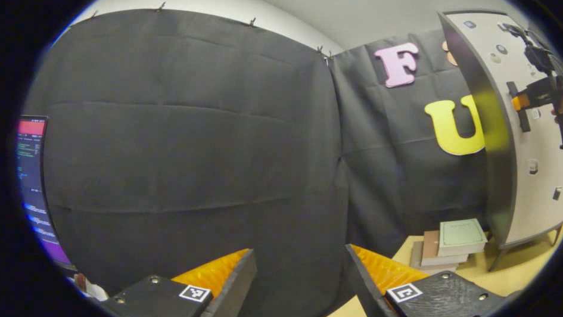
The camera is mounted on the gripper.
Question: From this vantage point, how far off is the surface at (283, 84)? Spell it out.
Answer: Ninety-three centimetres.

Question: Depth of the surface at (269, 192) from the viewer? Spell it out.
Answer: Seventy-six centimetres.

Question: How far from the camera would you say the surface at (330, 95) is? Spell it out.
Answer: One hundred eighteen centimetres.

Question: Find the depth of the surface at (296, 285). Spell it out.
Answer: Seventy-three centimetres.

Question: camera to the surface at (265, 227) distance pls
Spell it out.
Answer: Seventy-one centimetres.

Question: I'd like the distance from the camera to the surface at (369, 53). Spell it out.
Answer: One hundred three centimetres.

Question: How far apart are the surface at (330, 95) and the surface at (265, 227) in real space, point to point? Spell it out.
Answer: One hundred centimetres.

